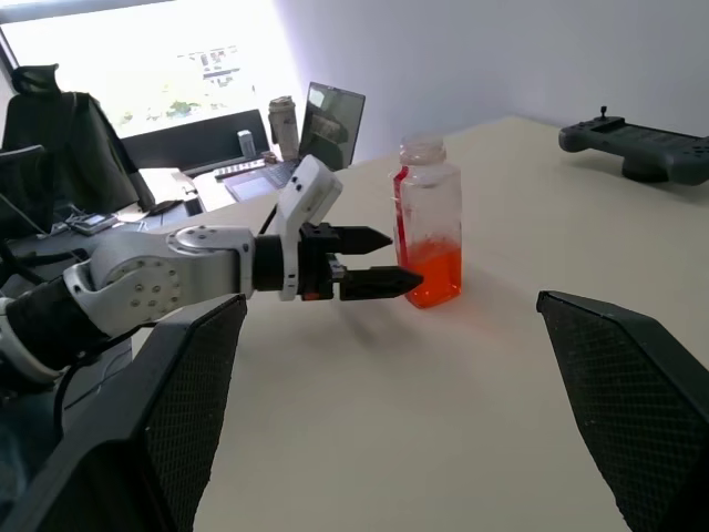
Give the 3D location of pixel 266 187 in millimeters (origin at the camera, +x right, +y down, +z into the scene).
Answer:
(-200, -183, 1032)

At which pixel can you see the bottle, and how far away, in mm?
[425, 222], 376 mm

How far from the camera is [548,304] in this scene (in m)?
0.097

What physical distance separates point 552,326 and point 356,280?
0.930ft

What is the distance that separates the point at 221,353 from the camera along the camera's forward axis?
0.273 feet

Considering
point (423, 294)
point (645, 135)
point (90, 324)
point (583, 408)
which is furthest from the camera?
point (645, 135)

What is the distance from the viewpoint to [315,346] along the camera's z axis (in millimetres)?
398

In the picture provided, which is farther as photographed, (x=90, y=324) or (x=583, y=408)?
(x=90, y=324)

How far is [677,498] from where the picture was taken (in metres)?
0.061

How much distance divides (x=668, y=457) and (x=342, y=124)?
1090 mm

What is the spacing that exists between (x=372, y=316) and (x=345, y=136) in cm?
74.1

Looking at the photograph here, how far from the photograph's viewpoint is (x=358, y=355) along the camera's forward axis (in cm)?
38.4

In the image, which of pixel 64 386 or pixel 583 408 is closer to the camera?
pixel 583 408

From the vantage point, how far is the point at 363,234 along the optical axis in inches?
16.94

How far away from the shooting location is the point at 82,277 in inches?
12.31

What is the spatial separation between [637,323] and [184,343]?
7.6cm

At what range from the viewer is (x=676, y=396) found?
6.0 cm

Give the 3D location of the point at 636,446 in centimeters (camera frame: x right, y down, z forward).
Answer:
(4.5, 2.9, 6.8)
